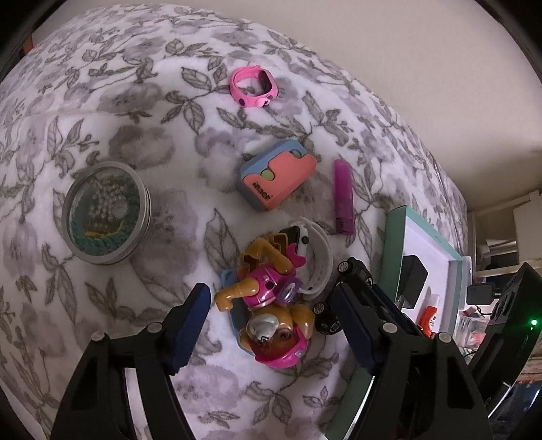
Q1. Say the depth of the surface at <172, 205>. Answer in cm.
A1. Around 14.7 cm

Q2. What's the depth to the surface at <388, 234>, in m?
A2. Around 0.215 m

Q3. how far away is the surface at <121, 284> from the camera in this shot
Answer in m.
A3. Around 0.123 m

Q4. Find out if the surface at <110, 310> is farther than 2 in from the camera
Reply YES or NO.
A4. YES

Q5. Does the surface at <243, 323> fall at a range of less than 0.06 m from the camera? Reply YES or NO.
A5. NO

